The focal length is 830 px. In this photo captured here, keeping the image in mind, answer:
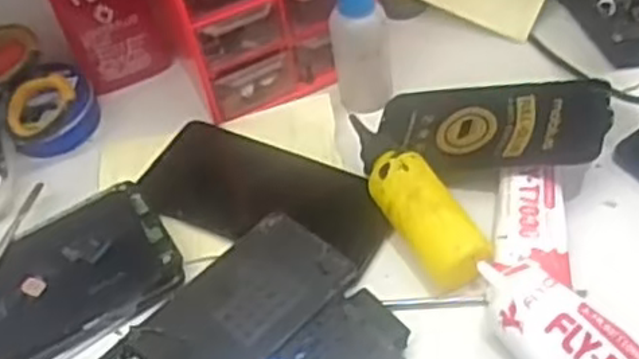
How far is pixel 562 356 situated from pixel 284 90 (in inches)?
10.36

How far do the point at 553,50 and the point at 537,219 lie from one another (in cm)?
17.1

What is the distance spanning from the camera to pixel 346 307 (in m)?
0.440

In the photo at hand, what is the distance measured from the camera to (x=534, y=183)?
1.511 ft

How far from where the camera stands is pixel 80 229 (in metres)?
0.484

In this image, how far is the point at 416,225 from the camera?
436mm

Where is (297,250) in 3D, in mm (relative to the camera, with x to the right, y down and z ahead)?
(-12, 40, 463)

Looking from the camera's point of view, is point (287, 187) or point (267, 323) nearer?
point (267, 323)

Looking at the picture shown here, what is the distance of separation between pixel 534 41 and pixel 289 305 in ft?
0.874

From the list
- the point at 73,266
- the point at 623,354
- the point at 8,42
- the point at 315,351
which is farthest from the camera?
the point at 8,42

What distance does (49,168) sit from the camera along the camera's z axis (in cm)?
53.9

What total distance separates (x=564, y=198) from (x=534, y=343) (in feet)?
0.366

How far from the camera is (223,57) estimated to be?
0.535 meters

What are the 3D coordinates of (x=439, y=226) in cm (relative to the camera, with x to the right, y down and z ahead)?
(6.3, 2.5, 42.8)

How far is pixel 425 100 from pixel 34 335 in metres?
0.273

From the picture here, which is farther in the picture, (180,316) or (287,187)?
(287,187)

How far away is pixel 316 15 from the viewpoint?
0.556 m

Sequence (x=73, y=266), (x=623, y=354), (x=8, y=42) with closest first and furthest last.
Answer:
(x=623, y=354) < (x=73, y=266) < (x=8, y=42)

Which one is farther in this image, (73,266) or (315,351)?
(73,266)

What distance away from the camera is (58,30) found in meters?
0.558

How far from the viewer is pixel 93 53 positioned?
56.2 centimetres

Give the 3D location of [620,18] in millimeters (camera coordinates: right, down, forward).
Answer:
(208, -111, 563)

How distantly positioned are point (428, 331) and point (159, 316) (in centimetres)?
14.6
